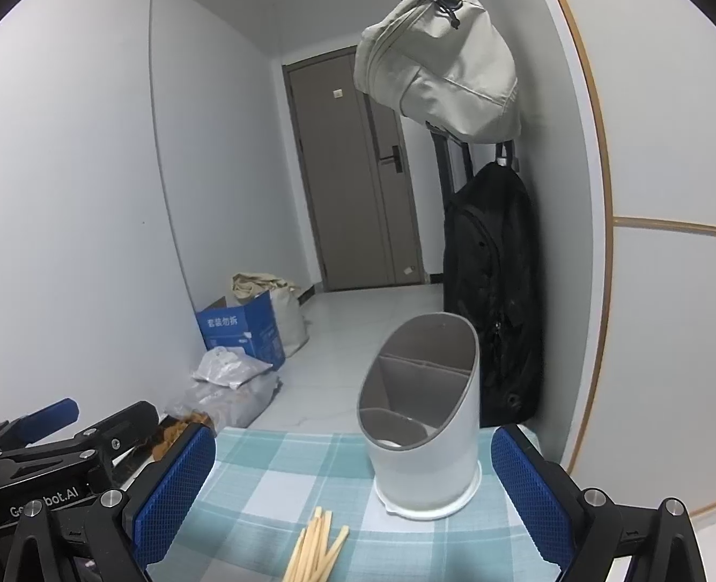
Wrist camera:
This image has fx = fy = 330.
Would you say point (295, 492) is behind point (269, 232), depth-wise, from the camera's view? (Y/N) N
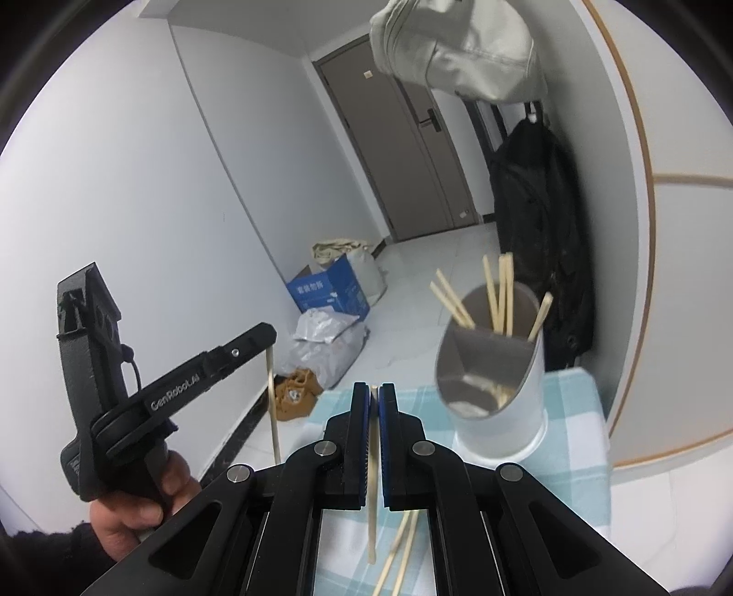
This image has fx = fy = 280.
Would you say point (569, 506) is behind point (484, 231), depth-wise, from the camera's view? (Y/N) N
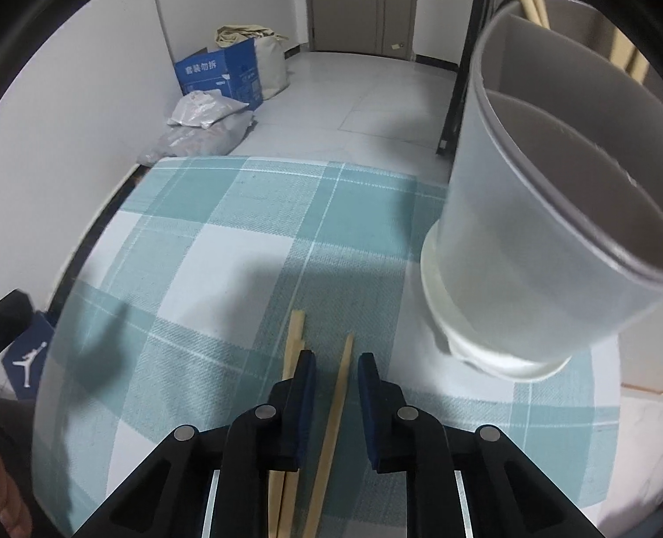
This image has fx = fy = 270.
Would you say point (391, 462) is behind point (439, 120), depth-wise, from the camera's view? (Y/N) N
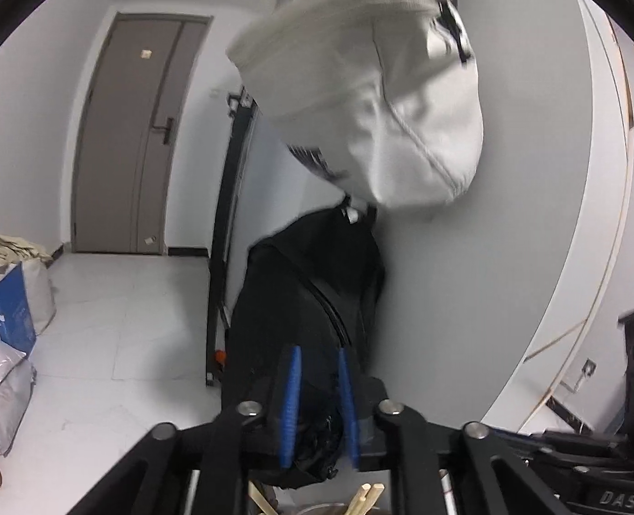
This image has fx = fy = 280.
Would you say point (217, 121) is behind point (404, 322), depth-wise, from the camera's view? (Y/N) Y
